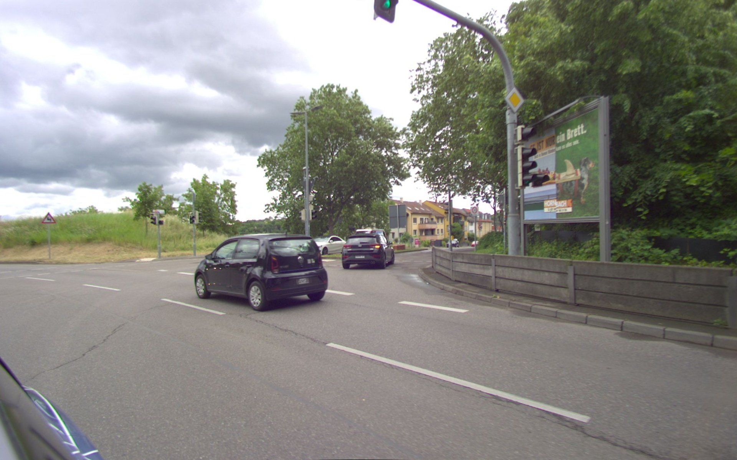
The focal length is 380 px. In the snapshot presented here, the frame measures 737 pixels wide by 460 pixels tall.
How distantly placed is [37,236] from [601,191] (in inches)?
1513

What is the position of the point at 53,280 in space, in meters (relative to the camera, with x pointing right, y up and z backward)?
(-11.29, -1.84, -13.99)

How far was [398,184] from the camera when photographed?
46.0 metres

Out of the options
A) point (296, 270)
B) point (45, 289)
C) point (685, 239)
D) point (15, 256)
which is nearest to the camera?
point (296, 270)

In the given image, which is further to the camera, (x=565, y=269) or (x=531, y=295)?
(x=531, y=295)

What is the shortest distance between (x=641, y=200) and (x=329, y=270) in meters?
8.77

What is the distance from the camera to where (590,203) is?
9.31 m

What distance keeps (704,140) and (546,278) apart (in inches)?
293

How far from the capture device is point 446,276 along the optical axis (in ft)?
36.3

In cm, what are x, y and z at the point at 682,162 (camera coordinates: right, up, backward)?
(739, 149, -884)

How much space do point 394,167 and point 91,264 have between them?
106 ft

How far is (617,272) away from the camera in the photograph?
6.06 m

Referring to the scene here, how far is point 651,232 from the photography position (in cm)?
918

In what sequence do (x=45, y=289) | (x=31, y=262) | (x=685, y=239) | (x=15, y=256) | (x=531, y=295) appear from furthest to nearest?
1. (x=15, y=256)
2. (x=31, y=262)
3. (x=45, y=289)
4. (x=685, y=239)
5. (x=531, y=295)

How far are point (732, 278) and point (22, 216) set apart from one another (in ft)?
150

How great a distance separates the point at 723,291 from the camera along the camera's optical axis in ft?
16.6

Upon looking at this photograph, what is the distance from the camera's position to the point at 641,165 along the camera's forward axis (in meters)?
10.1

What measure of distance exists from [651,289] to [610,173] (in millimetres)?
3927

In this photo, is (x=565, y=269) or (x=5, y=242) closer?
(x=565, y=269)

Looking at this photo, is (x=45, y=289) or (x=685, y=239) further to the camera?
(x=45, y=289)

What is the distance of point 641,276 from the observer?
582 centimetres

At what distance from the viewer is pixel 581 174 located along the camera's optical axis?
379 inches

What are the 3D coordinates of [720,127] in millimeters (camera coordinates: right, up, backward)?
(9143, 2523, -9786)
